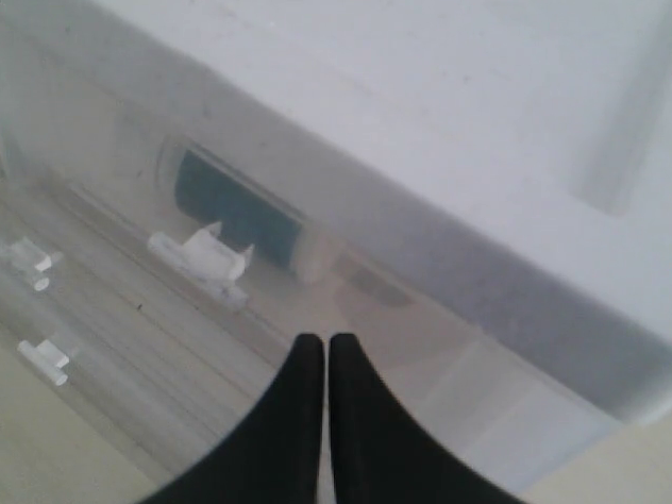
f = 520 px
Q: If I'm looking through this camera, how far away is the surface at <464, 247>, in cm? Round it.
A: 8 cm.
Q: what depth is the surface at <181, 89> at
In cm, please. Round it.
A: 9 cm.
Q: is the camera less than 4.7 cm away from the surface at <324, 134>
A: No.
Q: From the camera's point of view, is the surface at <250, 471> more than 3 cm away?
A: Yes.
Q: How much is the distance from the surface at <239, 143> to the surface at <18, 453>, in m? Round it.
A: 0.22 m.
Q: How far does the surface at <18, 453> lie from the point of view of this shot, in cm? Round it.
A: 24 cm.
